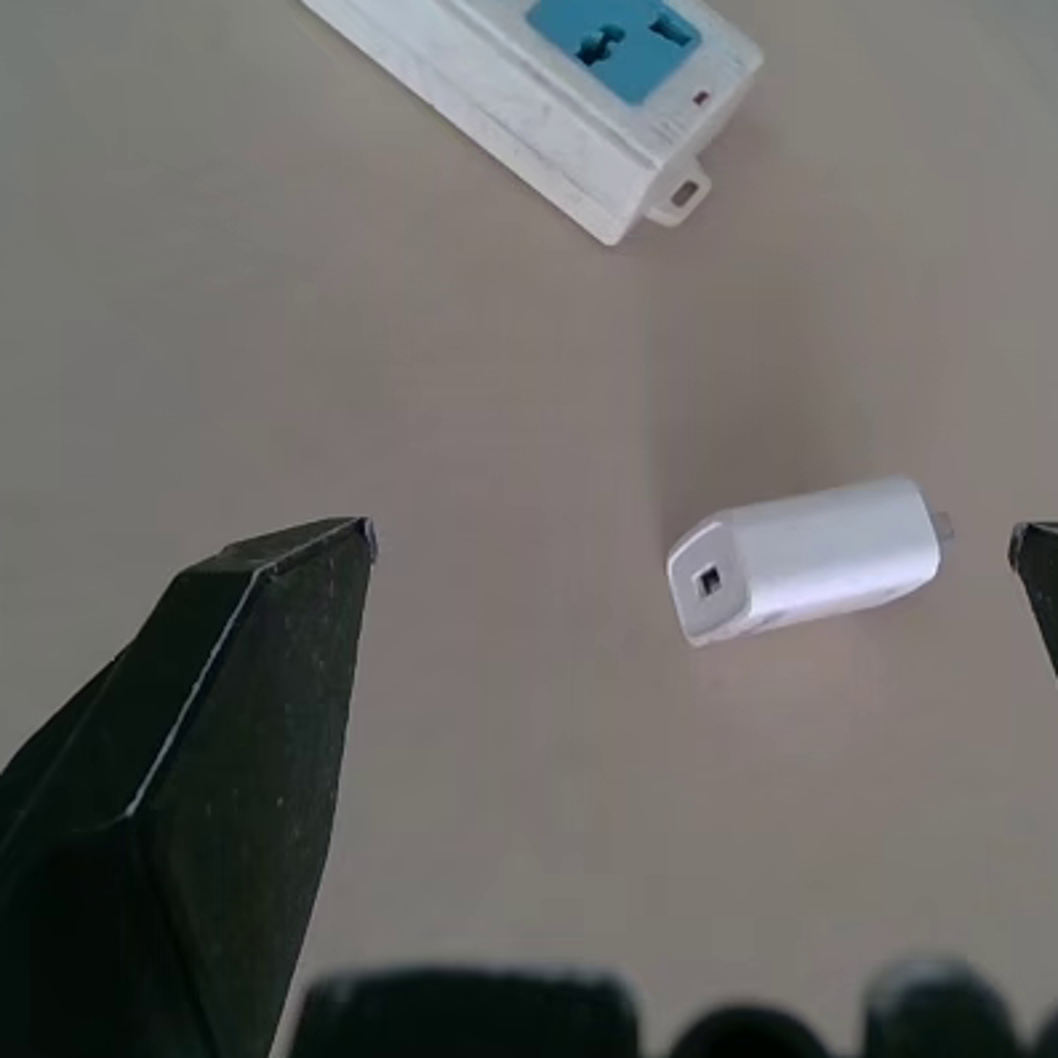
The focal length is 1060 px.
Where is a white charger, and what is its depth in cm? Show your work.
Location: (771, 566)
Edge pixels: (796, 497), (823, 616)
Span in pixels = sqrt((823 - 796)**2 + (616 - 497)**2) = 122 px
Real span ~ 2.5 cm
Distance from the camera = focal length * real span / span in pixels = 1060 * 2.5 / 122 = 21.7 cm
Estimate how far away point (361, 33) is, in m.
0.26
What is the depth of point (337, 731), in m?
0.09
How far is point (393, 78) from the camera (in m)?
0.27
